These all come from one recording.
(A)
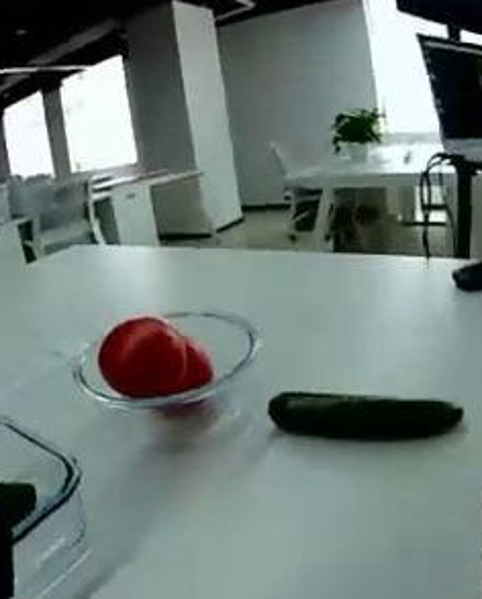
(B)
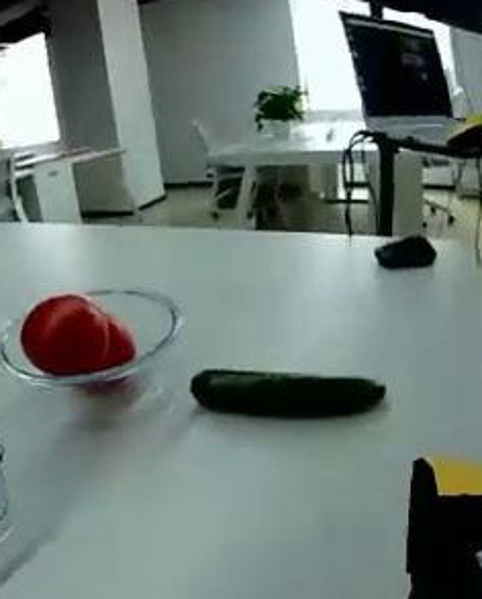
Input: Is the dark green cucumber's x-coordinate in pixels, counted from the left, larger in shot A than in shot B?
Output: yes
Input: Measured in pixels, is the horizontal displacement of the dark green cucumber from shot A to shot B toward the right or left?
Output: left
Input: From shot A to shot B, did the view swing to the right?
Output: yes
